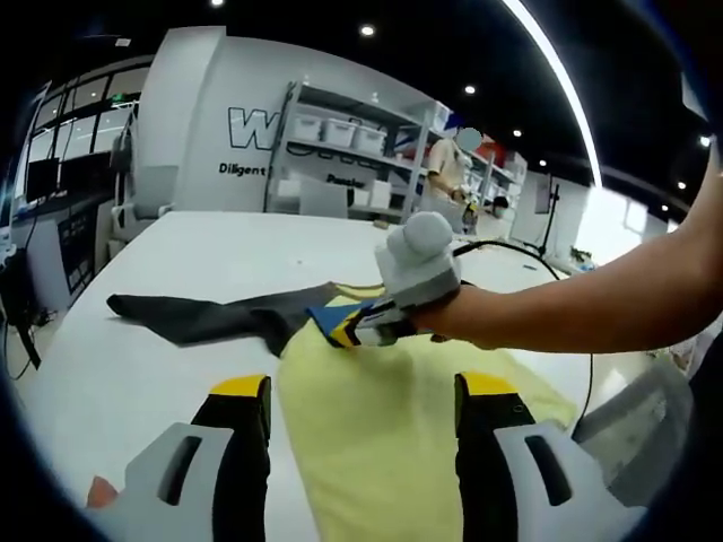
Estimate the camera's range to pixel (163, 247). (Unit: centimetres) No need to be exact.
around 43 cm
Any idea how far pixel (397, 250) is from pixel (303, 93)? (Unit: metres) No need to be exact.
around 2.41 m
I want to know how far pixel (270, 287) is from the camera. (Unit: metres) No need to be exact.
around 0.40 m
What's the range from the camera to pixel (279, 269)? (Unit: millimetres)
around 479 mm
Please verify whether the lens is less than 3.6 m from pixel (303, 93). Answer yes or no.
yes
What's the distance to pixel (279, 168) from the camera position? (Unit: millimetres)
around 1828 mm
